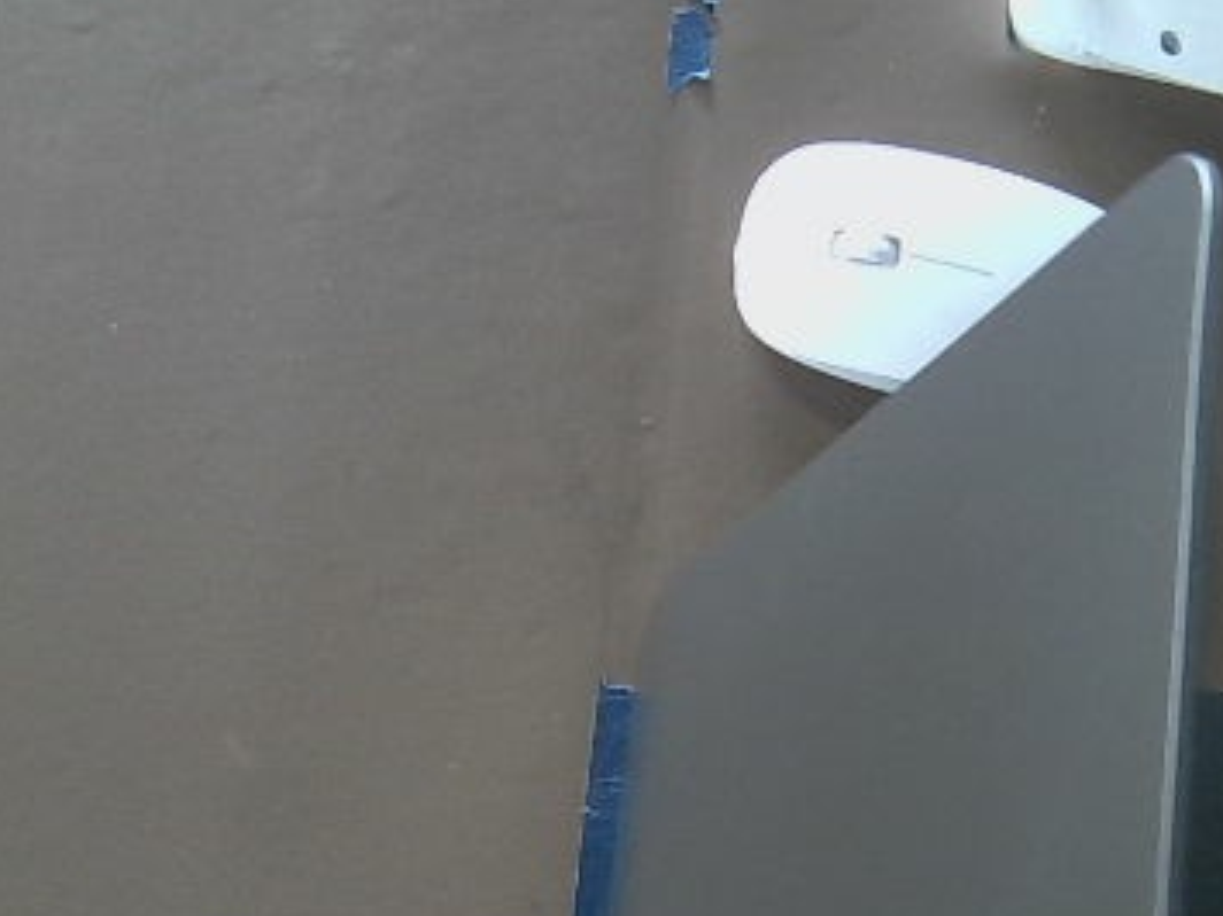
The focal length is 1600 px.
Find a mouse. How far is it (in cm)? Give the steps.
Pixel: (876, 253)
Endpoints: (863, 385), (939, 156)
Size in pixels = sqrt((939 - 863)**2 + (385 - 156)**2) = 241 px
Physical size ~ 5.8 cm
Depth = focal length * physical size / size in pixels = 1600 * 5.8 / 241 = 38.5 cm
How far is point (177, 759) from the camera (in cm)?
32.0
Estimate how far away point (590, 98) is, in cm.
37.0
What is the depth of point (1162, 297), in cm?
16.6
